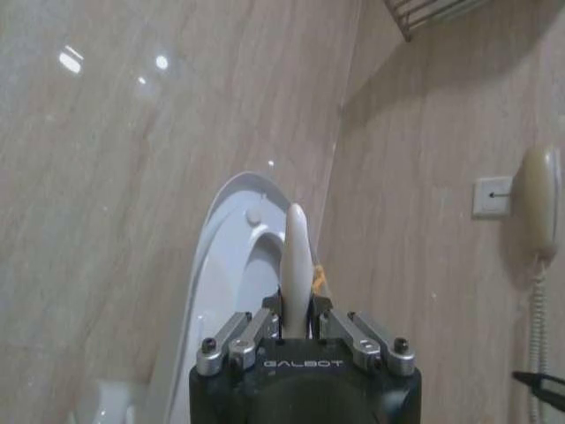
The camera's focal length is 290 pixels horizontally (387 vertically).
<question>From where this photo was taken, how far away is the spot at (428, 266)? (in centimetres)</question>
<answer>84.7 centimetres.</answer>
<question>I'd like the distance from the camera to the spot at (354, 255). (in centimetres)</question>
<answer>I'd say 103.1 centimetres.</answer>
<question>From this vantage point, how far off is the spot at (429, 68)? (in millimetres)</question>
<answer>That's 1003 millimetres.</answer>
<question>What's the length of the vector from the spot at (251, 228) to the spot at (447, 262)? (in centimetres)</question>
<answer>Just about 59.2 centimetres.</answer>
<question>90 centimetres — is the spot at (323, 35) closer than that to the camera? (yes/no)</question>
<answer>no</answer>
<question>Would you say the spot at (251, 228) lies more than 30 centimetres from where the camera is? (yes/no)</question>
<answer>yes</answer>
